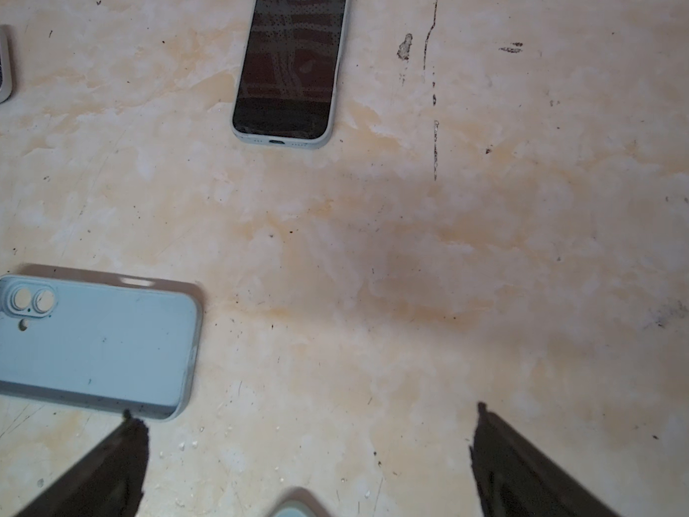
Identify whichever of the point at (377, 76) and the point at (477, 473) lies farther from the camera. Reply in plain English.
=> Probably the point at (377, 76).
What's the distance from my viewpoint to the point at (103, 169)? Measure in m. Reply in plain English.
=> 0.233 m from the camera.
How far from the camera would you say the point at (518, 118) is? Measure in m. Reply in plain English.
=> It's about 0.242 m away.
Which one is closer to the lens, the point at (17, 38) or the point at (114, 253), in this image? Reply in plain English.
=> The point at (114, 253) is the nearer one.
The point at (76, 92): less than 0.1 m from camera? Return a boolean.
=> false
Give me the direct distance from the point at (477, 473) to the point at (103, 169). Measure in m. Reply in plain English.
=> Close to 0.283 m.
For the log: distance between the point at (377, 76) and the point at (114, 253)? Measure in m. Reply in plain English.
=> Around 0.226 m.
